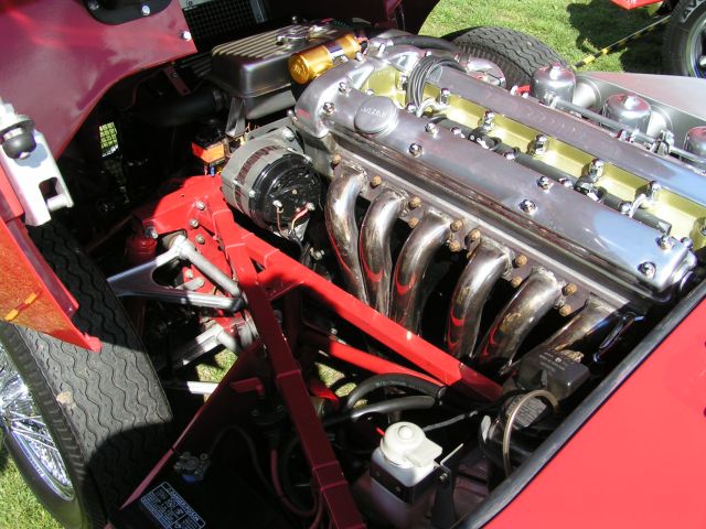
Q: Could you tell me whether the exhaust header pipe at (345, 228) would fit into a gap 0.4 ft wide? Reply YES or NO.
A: YES
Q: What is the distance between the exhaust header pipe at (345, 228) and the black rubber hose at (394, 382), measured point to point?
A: approximately 0.9 ft
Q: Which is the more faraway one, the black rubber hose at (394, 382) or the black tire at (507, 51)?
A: the black tire
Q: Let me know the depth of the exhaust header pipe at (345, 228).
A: approximately 5.9 ft
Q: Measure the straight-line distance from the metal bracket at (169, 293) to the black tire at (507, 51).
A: approximately 3.4 ft
